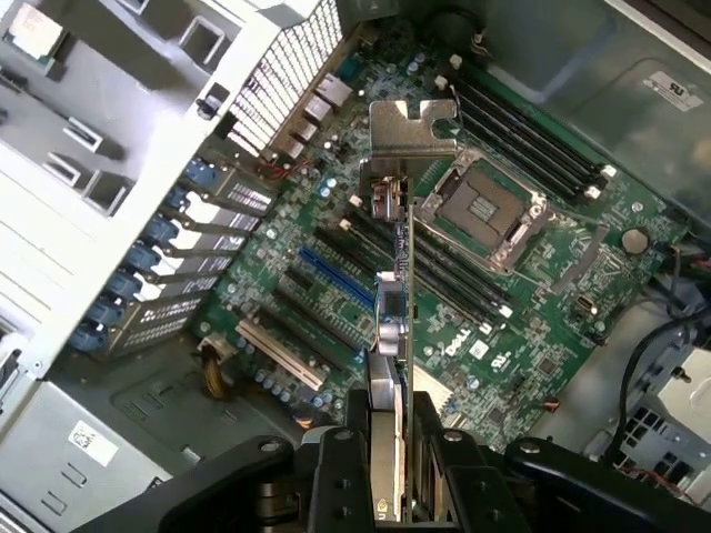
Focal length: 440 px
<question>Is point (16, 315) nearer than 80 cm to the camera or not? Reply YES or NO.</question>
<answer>YES</answer>
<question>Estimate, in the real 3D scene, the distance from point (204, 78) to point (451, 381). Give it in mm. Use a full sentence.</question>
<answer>The distance separating point (204, 78) and point (451, 381) is roughly 339 mm.</answer>
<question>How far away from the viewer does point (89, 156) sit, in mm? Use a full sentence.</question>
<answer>Relative to the camera, point (89, 156) sits at a depth of 392 mm.</answer>
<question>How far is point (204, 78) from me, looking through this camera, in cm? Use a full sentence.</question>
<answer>The distance between the lens and point (204, 78) is 38.5 cm.</answer>
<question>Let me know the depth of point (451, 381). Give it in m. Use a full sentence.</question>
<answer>Along the camera's viewing axis, point (451, 381) is 0.362 m out.</answer>
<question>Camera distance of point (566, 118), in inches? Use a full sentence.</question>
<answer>In camera coordinates, point (566, 118) has a depth of 13.3 in.</answer>
